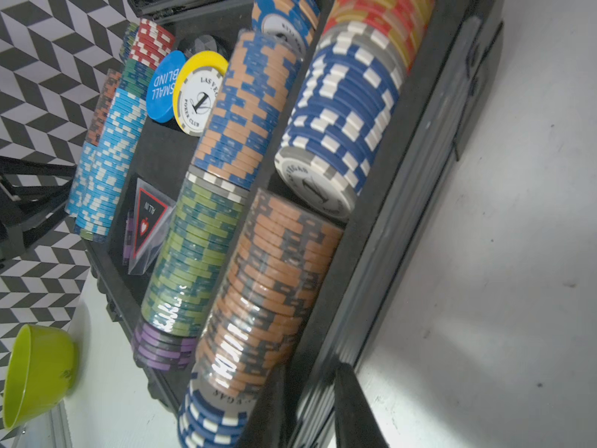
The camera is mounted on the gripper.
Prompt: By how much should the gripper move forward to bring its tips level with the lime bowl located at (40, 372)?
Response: approximately 13.6 cm

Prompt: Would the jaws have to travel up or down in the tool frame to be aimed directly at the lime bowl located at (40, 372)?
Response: down

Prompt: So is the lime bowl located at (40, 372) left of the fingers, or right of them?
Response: left

